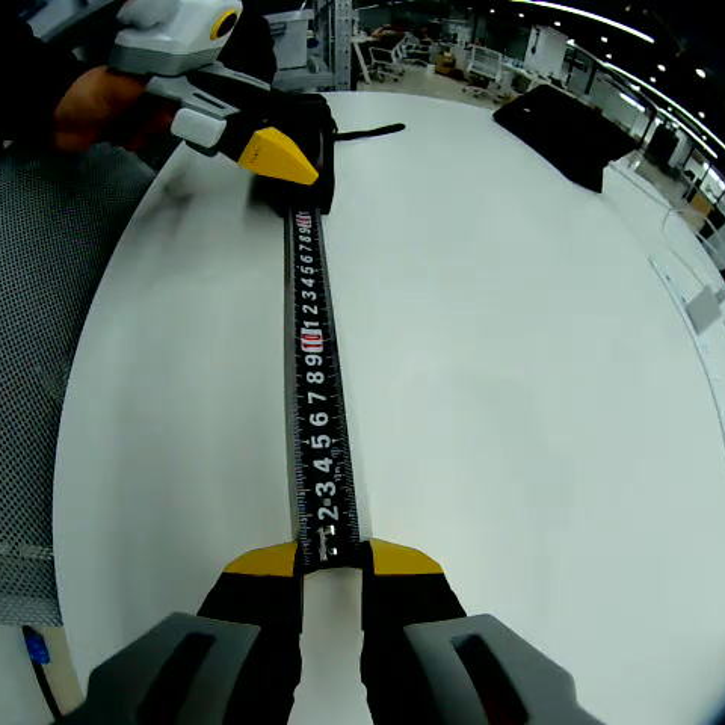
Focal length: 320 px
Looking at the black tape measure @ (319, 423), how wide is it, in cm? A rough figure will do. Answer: ~2 centimeters
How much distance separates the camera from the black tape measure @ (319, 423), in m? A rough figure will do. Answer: ~0.13 meters
